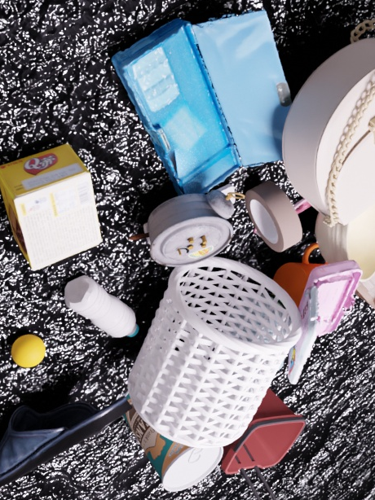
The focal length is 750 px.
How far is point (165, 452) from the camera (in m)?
1.07
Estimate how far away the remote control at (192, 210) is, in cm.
96.9
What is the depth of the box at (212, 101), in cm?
85.8
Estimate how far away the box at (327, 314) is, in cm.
107.3
